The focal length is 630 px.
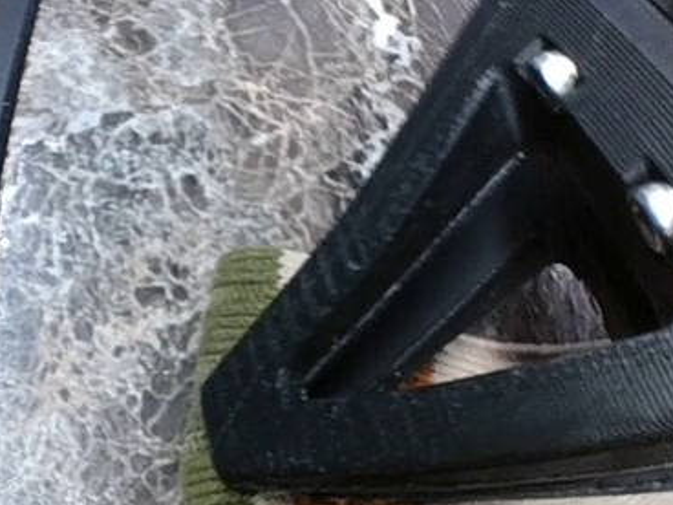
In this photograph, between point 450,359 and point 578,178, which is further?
point 450,359

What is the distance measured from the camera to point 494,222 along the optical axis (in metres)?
0.088

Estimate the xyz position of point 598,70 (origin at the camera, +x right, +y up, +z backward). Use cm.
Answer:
(2.9, 2.0, -6.3)

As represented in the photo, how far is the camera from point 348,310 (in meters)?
0.080

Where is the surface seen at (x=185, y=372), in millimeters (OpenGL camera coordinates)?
(-27, -21, -108)

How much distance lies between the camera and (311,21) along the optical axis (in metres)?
0.145

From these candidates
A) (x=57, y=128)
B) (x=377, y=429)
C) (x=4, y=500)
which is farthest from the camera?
(x=57, y=128)

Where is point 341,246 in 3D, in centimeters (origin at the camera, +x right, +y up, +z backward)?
(0.1, 0.1, -8.0)

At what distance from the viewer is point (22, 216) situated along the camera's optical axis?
0.107 metres

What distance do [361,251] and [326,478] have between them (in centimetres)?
2.8

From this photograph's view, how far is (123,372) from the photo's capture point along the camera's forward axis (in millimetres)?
104

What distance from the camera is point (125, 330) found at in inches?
4.21

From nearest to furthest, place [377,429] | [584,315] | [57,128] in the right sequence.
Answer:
[377,429] < [57,128] < [584,315]

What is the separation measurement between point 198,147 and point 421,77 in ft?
0.194

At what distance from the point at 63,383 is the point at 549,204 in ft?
0.280

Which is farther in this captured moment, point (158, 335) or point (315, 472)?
point (158, 335)

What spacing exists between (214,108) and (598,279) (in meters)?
0.083

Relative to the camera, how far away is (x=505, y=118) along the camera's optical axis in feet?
0.250

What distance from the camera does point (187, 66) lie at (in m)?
0.130

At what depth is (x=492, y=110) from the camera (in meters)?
0.075

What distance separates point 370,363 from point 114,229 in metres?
0.055

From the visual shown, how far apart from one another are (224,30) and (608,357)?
0.371 feet

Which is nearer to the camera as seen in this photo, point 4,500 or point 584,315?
point 4,500
